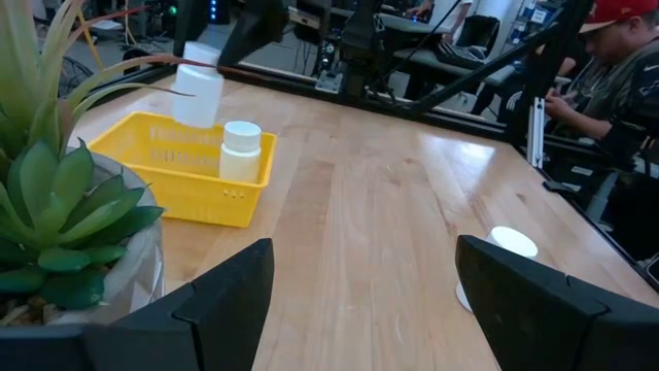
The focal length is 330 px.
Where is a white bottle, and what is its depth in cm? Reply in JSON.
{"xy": [241, 145], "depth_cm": 32.3}
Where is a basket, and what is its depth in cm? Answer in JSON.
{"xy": [168, 149], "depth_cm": 35.8}
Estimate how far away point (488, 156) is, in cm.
61.7
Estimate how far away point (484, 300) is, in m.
0.090
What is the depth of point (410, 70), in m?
1.157
